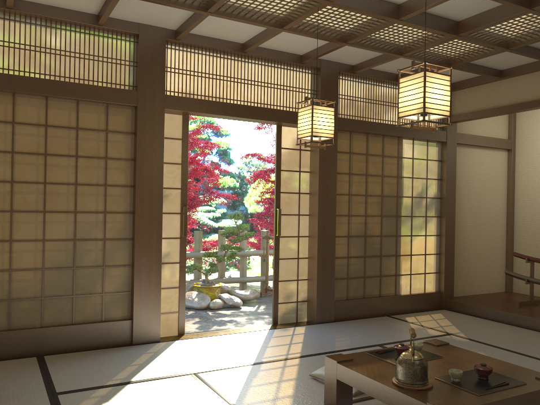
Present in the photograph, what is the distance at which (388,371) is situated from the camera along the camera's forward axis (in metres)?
2.98

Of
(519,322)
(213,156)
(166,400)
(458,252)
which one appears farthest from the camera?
(213,156)

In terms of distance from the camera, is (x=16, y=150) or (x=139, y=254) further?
(x=139, y=254)

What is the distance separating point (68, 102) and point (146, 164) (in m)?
0.86

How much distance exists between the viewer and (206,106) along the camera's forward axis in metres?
5.05

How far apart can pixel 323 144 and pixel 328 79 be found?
2.46ft

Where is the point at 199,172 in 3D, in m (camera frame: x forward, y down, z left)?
(8.64, -0.50, 1.21)

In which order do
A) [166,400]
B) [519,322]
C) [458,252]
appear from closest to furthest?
1. [166,400]
2. [519,322]
3. [458,252]

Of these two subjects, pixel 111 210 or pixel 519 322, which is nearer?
pixel 111 210

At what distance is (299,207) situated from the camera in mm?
5809

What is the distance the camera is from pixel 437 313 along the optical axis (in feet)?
20.9

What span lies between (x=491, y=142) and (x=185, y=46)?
454 centimetres

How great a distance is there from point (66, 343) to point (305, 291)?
2619 mm

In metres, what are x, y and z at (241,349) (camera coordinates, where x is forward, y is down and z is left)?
(4.59, 1.34, 0.26)

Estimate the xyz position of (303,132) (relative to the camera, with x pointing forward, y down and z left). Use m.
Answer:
(4.03, -0.56, -0.27)

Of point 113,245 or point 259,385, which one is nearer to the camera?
point 259,385

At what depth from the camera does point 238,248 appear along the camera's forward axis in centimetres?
753

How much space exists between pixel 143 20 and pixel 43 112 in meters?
1.23

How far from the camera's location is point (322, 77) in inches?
225

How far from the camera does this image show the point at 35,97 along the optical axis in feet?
14.4

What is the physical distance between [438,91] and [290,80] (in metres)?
2.85

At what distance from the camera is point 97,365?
160 inches

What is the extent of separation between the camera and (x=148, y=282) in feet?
15.6
